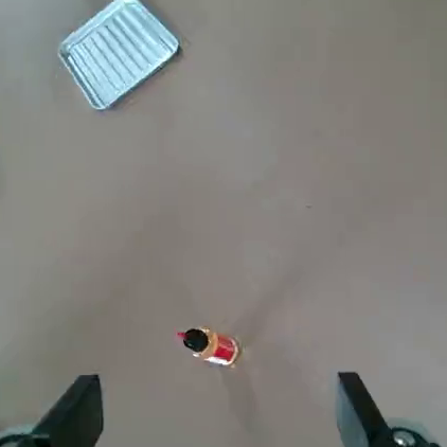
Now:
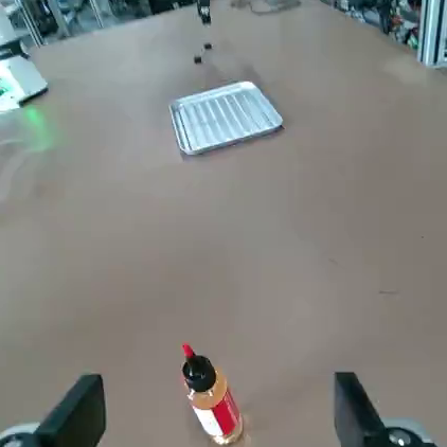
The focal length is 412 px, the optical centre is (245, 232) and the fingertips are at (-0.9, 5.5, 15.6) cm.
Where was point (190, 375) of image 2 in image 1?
[189, 345]
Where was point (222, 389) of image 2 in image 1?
[215, 340]
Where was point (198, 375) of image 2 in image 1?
[196, 343]
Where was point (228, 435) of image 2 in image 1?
[230, 359]
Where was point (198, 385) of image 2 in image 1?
[198, 348]
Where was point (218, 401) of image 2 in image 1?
[216, 348]
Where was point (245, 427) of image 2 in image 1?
[240, 346]
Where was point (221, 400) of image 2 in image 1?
[218, 347]
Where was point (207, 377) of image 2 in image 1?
[202, 342]
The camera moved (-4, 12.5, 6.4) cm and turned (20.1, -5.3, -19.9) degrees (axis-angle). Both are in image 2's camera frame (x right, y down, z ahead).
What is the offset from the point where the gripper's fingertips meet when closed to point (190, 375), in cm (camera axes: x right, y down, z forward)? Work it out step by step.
Match in image 1: (189, 345)
Lens distortion: small
Corrected for the turn = (189, 345) rotated by (-20.1, 5.3, 19.9) degrees = (153, 493)
Parallax in y = 493 − 375 = 118 px
Pixels from centre = 493 − 232 = 261 px
Depth = (focal length × move down − pixels from centre × move ahead) / parallax = (412 × 12.5 − 261 × 6.4) / 118 = (5150 − 1670.4) / 118 = 3479.6 / 118 = 29.5 cm
Right of the camera = (x − centre x) × depth / focal length = (190 − 245) × 29.5 / 412 = -3.9 cm
Down from the camera = (y − centre y) × depth / focal length = (375 − 232) × 29.5 / 412 = 10.2 cm
Offset = (right, down, depth) − fingertips = (-3.9, 10.2, 29.5) − (-0.9, 5.5, 15.6) = (-3.0, 4.7, 13.9) cm
If I closed now, would that point be between the fingertips? no
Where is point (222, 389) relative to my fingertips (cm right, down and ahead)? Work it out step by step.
Match in image 1: (215, 340)
Lens distortion: small
Corrected for the turn = (215, 340) rotated by (-20.1, 5.3, 19.9) degrees = (183, 499)
Parallax in y = 499 − 389 = 110 px
Pixels from centre = 499 − 232 = 267 px
Depth = (focal length × move down − pixels from centre × move ahead) / parallax = (412 × 12.5 − 267 × 6.4) / 110 = (5150 − 1708.8) / 110 = 3441.2 / 110 = 31.3 cm
Right of the camera = (x − centre x) × depth / focal length = (222 − 245) × 31.3 / 412 = -1.7 cm
Down from the camera = (y − centre y) × depth / focal length = (389 − 232) × 31.3 / 412 = 11.9 cm
Offset = (right, down, depth) − fingertips = (-1.7, 11.9, 31.3) − (-0.9, 5.5, 15.6) = (-0.8, 6.4, 15.7) cm
If I closed now, would that point be between the fingertips? no
